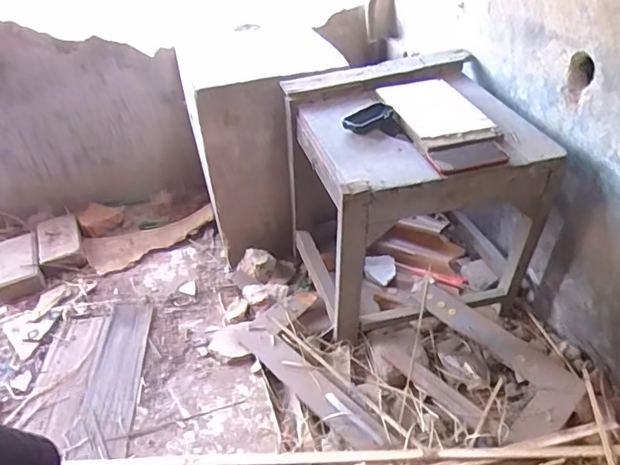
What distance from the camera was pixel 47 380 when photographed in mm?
1129

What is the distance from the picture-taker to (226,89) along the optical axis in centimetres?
115.8

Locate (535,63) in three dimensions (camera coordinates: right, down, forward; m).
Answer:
(0.446, -0.334, 1.021)

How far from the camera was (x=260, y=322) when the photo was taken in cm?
116.1

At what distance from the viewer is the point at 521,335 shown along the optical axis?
3.821 ft

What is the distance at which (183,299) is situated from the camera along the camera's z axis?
128.8 centimetres

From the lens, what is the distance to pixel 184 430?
39.36 inches

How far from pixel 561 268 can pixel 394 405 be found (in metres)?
0.47

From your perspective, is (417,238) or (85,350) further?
(417,238)

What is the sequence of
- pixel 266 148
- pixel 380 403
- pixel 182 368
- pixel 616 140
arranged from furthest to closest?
1. pixel 266 148
2. pixel 182 368
3. pixel 380 403
4. pixel 616 140

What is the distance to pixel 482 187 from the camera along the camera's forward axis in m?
0.92

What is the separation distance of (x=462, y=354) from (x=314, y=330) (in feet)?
1.08

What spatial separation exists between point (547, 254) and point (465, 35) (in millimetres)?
543

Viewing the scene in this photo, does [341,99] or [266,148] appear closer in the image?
[341,99]

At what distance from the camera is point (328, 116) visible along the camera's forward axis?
1.10 meters

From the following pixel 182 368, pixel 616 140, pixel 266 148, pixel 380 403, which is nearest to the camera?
pixel 616 140

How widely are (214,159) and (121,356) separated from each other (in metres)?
0.54

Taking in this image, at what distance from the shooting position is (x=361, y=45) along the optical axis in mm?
1502

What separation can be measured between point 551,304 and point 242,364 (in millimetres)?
698

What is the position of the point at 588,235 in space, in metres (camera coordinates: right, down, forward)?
(0.552, 0.006, 1.027)

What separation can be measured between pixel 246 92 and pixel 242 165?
0.24 meters

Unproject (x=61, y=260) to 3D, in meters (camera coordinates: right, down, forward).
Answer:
(-0.681, 0.076, 1.419)

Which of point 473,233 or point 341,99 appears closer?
point 341,99
